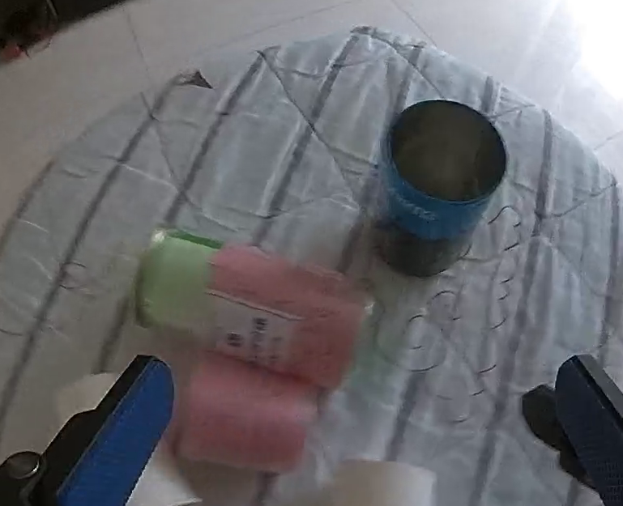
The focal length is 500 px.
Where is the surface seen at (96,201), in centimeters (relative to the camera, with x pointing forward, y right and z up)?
(35.8, -16.6, 3.7)

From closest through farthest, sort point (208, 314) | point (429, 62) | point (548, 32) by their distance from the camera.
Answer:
point (208, 314)
point (429, 62)
point (548, 32)

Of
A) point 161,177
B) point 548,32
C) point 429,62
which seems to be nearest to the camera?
point 161,177

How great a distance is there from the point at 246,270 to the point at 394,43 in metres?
0.270

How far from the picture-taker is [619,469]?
0.245 feet

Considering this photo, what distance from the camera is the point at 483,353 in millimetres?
312

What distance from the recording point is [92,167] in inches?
14.51

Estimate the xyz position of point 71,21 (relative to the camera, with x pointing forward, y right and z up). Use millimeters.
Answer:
(1404, -823, 751)

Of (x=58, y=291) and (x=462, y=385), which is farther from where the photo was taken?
(x=58, y=291)

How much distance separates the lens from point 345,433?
29.7cm

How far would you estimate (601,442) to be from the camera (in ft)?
0.274

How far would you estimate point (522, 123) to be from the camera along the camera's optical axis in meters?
0.380

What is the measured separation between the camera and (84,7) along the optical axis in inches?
54.18

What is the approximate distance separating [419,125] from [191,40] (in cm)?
131.0

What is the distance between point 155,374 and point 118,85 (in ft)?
4.602

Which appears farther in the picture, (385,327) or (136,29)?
(136,29)

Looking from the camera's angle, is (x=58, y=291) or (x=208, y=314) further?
(x=58, y=291)

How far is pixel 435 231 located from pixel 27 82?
152.7cm

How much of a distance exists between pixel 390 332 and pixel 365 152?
0.451ft

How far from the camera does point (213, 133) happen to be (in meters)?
0.377

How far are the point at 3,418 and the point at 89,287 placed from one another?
121 mm

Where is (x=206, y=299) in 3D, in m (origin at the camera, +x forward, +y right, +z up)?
(0.269, -0.057, -0.025)

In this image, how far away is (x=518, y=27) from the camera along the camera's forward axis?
1.391 metres
